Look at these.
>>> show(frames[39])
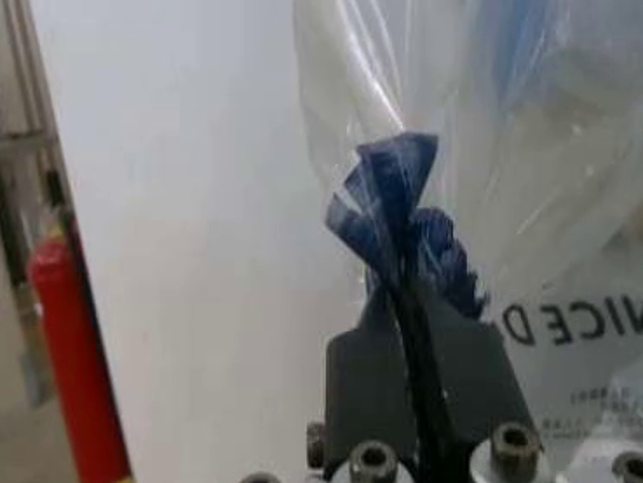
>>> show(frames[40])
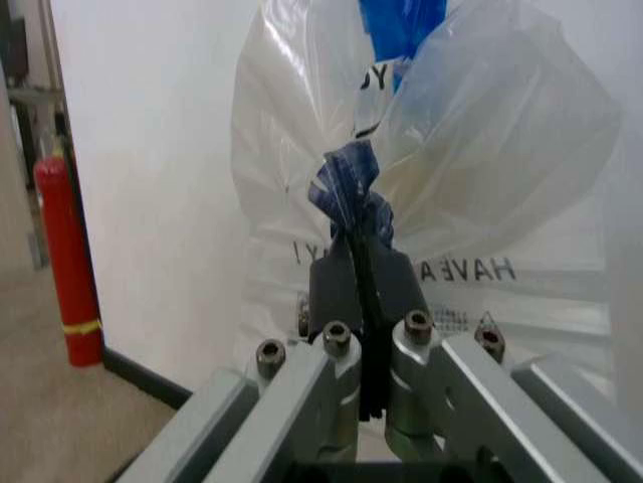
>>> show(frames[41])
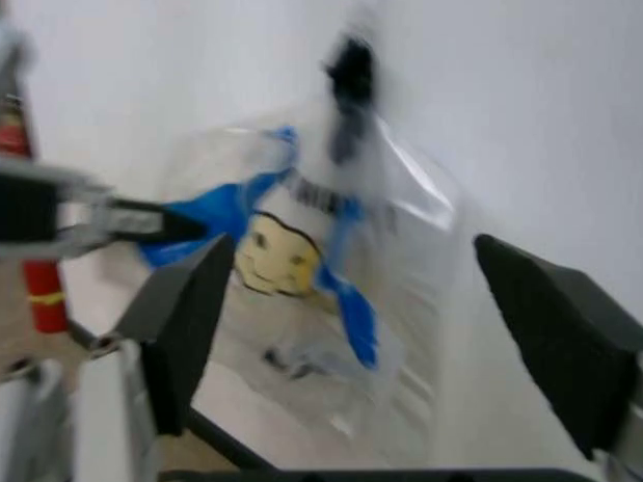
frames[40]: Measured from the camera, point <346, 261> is 11.8 cm away.
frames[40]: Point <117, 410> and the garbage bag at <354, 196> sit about 95.1 cm from each other.
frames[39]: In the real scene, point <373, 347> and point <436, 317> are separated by 1.5 cm, point to point.
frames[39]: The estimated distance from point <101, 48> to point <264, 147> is 30.1 cm.
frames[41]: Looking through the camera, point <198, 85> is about 53.3 cm away.
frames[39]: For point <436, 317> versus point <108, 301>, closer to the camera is point <436, 317>.
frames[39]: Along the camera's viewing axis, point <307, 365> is 67.1 cm out.
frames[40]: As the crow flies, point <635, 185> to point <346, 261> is 39.2 cm.
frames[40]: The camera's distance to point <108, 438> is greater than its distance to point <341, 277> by 64.9 cm.
